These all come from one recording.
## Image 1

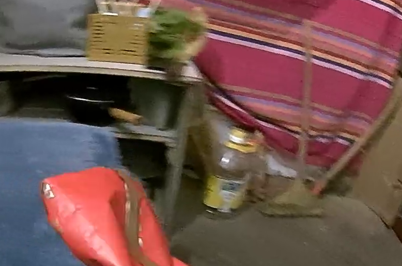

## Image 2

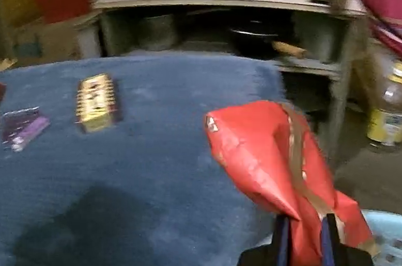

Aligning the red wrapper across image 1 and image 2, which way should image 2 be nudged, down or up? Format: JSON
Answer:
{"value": "down"}
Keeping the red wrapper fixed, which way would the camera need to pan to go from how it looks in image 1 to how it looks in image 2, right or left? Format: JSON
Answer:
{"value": "left"}
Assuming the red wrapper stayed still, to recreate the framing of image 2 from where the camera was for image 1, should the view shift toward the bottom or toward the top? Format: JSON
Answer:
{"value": "toward the bottom"}
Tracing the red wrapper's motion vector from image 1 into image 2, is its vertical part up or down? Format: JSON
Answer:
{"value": "up"}
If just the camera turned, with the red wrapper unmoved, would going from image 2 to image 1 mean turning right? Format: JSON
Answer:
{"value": "yes"}
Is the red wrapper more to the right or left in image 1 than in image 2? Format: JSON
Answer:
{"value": "left"}
